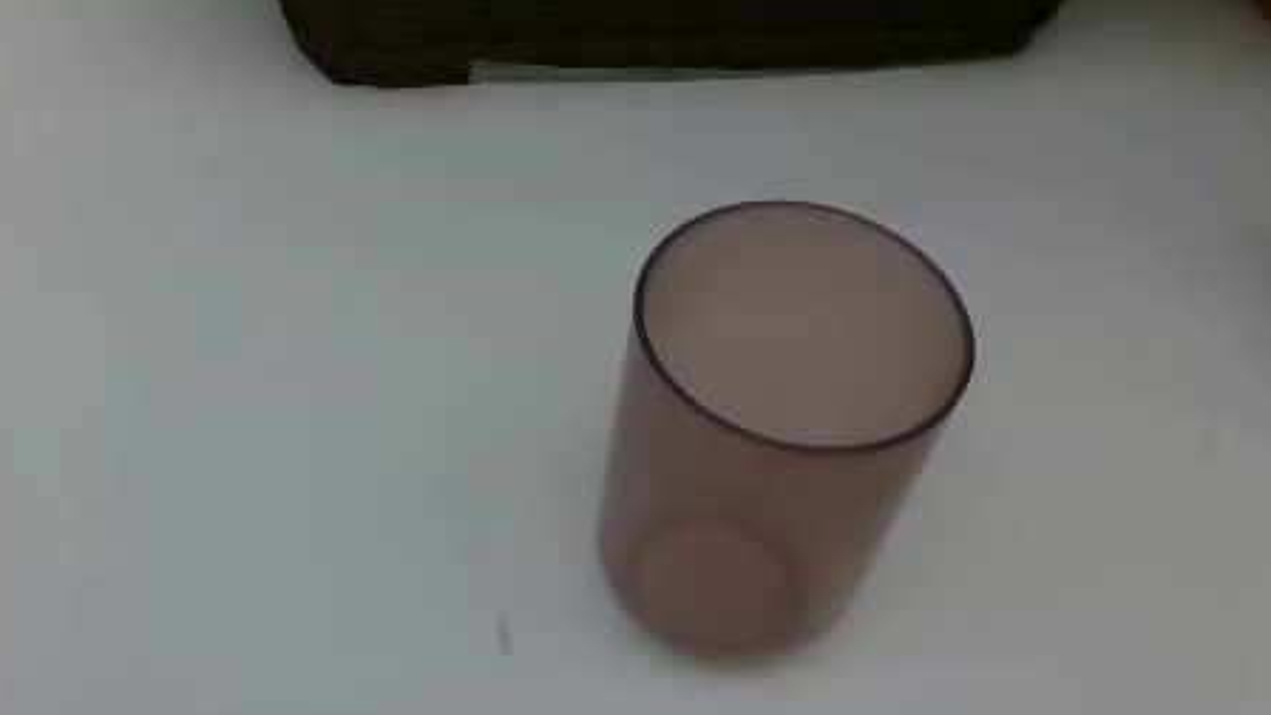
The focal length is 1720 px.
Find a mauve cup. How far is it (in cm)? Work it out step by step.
Position in the image: (804, 344)
Endpoints: (752, 650), (824, 207)
Size in pixels = √((824 - 752)² + (650 - 207)²) = 449 px
Actual size ≈ 10.2 cm
Depth = focal length × actual size / size in pixels = 1720 × 10.2 / 449 = 39.1 cm
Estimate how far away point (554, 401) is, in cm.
45.8
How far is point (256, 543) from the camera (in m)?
0.426
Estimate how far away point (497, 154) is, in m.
0.515
